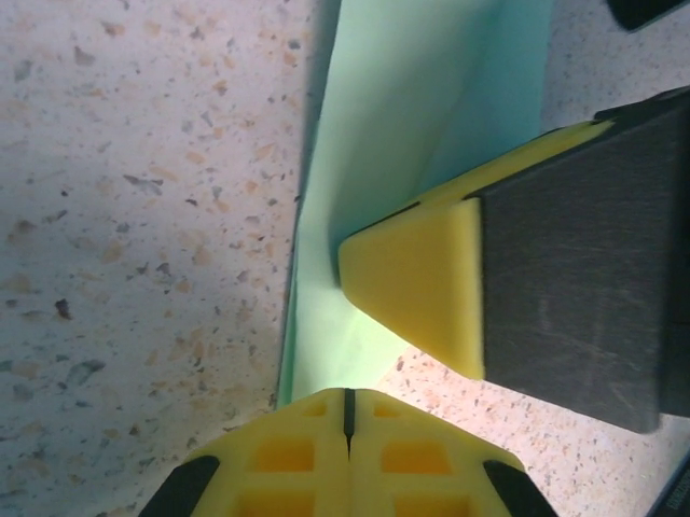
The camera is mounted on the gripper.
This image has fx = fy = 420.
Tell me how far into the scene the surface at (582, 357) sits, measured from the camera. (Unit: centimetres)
Approximately 7.6 centimetres.
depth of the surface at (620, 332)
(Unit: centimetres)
It's 7.3 centimetres away.
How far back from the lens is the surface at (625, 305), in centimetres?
Roughly 7.2 centimetres.
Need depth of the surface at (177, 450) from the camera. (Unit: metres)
Around 0.086 metres.
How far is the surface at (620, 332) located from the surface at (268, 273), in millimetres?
Looks like 70 millimetres.
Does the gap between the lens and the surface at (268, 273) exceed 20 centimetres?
no
